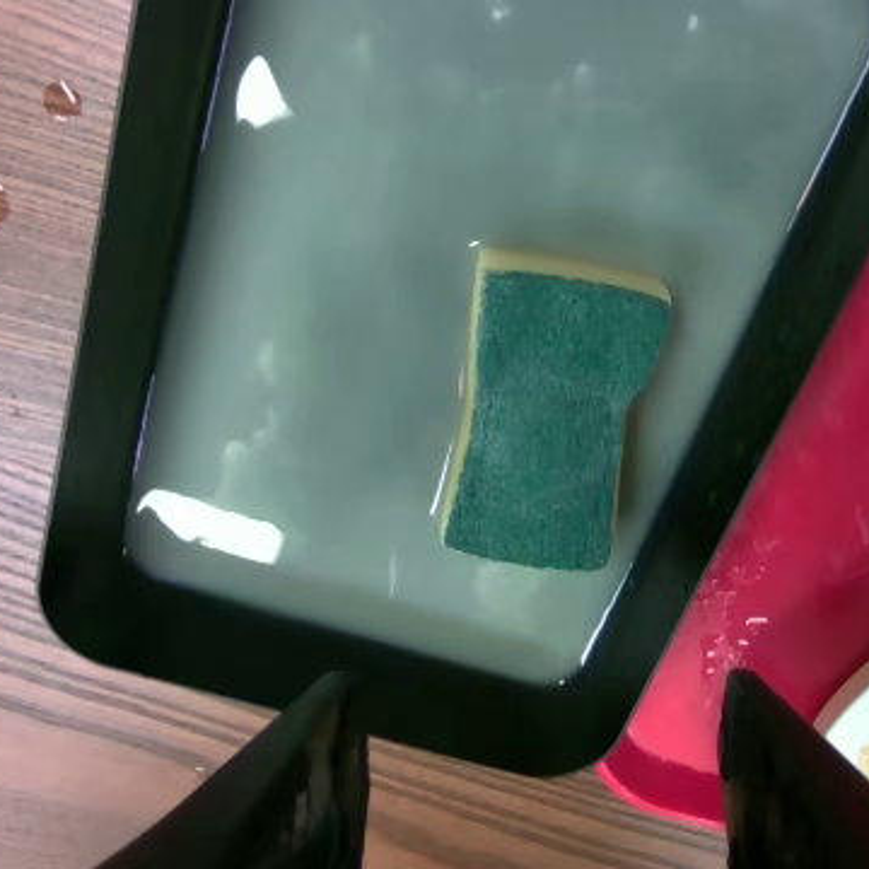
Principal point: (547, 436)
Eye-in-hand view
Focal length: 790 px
### Express the sponge's location in a fingertip-centered frame whose axes match the camera (x right, y down, z forward). Units: cm.
(0.8, -6.2, 12.2)

